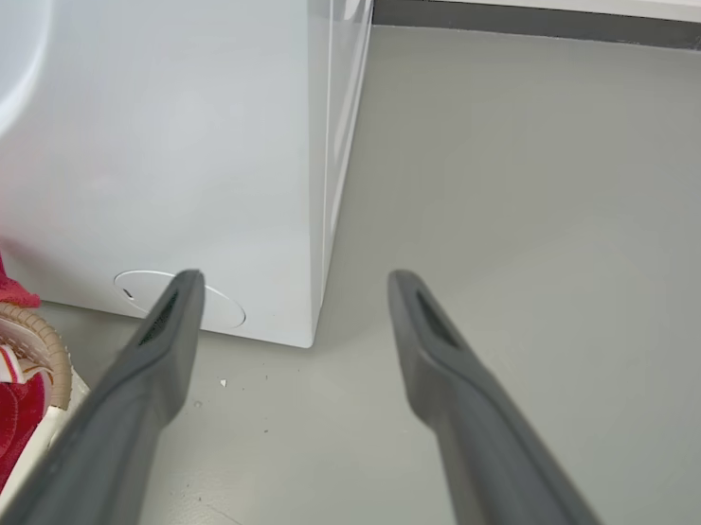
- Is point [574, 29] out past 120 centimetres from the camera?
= no
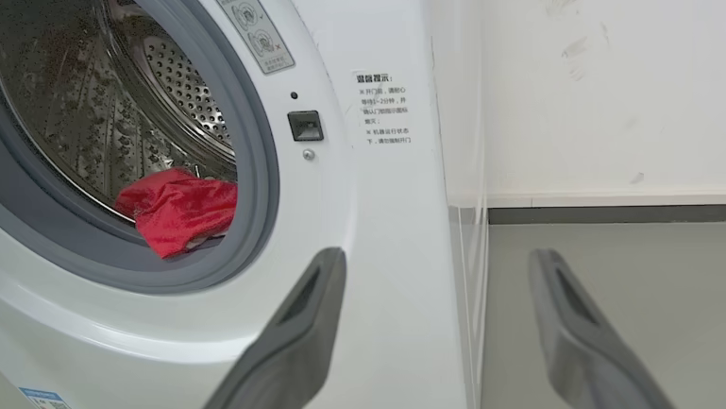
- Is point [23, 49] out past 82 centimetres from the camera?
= no
